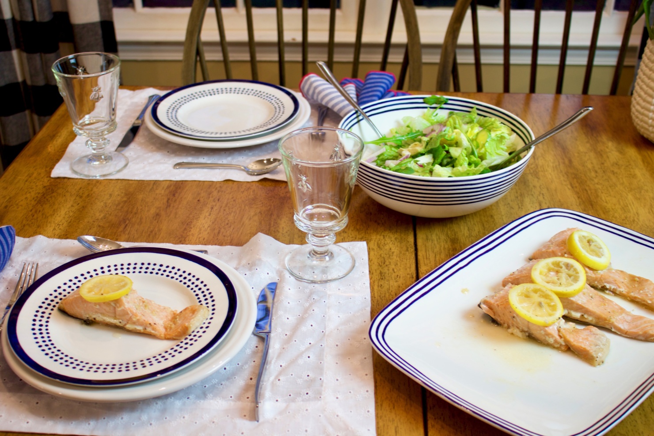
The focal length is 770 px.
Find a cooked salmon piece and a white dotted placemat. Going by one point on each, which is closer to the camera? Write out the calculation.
Cooked salmon piece: pixel (137, 314), depth: about 76.5 cm
White dotted placemat: pixel (168, 152), depth: about 112.7 cm
Depths: 76.5 < 112.7
Answer: cooked salmon piece
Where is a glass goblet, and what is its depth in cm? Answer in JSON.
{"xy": [321, 197], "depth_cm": 85.7}
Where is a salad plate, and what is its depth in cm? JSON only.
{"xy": [112, 344], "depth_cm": 75.9}
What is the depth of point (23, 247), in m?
0.914
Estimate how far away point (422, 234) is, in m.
0.961
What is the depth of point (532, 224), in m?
0.939
